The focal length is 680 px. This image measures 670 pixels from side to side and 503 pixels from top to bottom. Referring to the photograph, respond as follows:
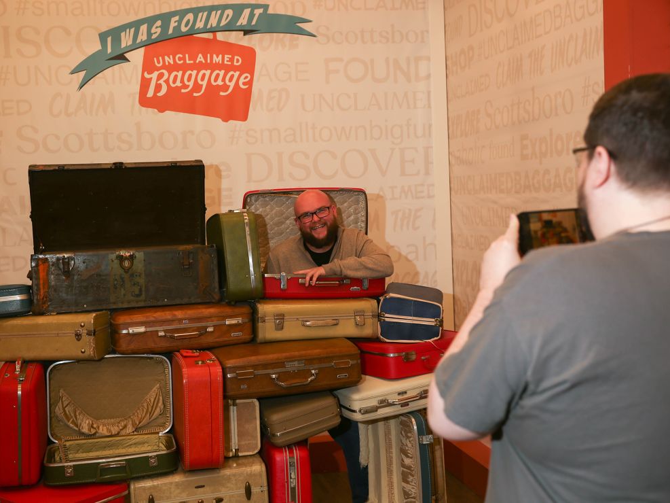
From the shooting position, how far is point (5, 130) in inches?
177

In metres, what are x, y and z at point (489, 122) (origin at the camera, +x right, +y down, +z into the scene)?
(1.02, -0.86, 4.50)

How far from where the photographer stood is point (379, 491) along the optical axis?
360 cm

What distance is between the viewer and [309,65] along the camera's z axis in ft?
16.1

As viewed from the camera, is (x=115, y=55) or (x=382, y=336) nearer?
(x=382, y=336)

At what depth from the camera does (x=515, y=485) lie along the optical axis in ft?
3.98

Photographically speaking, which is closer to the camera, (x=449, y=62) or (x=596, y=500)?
(x=596, y=500)

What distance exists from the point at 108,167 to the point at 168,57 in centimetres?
150

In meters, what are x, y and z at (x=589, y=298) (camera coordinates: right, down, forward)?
(0.39, 0.07, 1.05)

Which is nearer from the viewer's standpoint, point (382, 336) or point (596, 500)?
point (596, 500)

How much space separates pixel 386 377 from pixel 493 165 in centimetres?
176

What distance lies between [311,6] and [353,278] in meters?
2.31

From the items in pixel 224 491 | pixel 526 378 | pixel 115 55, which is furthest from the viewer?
pixel 115 55

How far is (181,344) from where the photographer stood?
10.7ft

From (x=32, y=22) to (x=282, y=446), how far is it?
3309 mm

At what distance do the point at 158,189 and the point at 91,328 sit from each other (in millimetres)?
889

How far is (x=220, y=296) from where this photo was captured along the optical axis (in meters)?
3.50

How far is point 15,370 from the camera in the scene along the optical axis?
313 cm

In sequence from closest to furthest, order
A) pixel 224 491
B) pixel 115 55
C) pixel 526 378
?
pixel 526 378 → pixel 224 491 → pixel 115 55

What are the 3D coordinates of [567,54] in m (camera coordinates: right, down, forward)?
(1.24, -1.05, 3.64)

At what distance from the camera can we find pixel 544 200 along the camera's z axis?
3915 millimetres

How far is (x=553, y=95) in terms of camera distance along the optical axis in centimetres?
377

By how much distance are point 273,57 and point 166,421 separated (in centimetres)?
270
